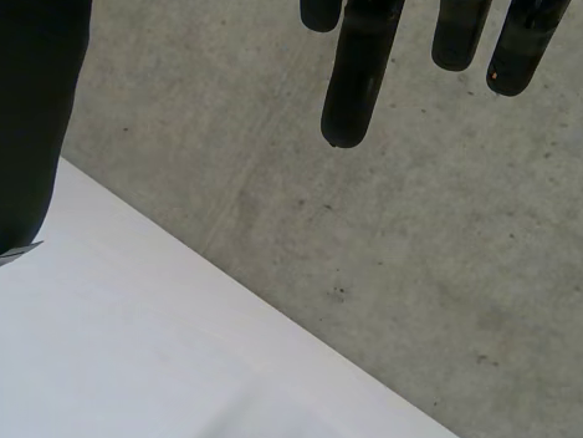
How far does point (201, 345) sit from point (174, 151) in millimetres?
337

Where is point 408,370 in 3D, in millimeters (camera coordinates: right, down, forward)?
(159, 205, 669)

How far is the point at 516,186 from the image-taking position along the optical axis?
0.603m

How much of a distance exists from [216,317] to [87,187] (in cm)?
32.4

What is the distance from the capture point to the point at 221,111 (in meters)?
0.723

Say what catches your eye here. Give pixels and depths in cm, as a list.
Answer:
- wall (469, 270): 63.1 cm

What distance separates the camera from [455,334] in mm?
644

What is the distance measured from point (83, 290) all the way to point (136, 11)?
46.7cm

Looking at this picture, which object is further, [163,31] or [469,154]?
[163,31]

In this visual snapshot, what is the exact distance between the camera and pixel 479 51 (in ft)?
1.968

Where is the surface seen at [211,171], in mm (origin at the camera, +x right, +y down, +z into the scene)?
(-119, -72, 738)

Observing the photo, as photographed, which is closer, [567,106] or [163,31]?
[567,106]

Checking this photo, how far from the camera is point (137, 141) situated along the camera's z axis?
77.5 centimetres

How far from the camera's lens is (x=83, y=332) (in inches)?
17.79

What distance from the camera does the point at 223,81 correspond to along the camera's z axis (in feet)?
2.356

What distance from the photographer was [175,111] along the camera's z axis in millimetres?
748

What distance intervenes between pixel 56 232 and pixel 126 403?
0.272 meters

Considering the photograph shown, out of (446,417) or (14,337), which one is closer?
(14,337)
